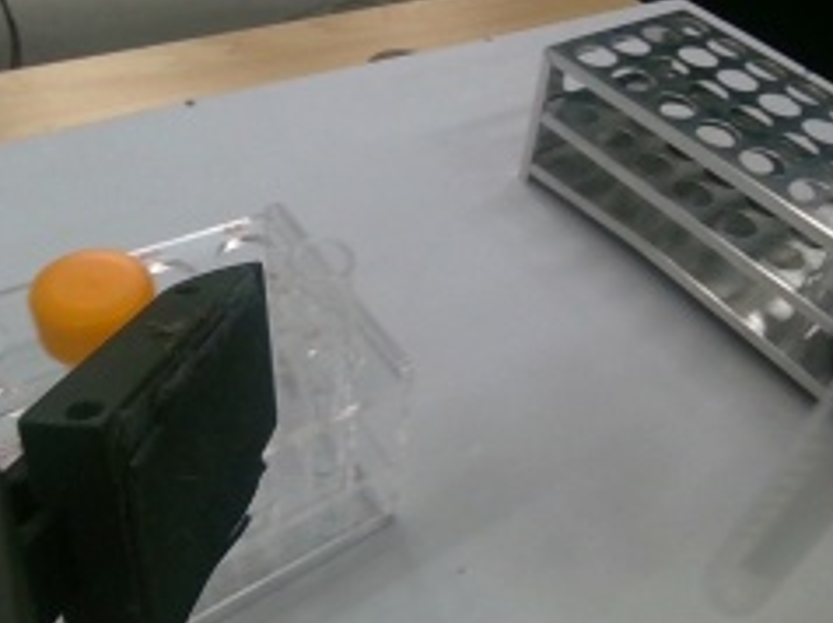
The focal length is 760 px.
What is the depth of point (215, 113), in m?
0.392
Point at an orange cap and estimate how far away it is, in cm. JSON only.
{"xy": [89, 292], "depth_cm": 13.4}
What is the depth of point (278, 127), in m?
0.391
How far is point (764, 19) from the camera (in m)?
1.136
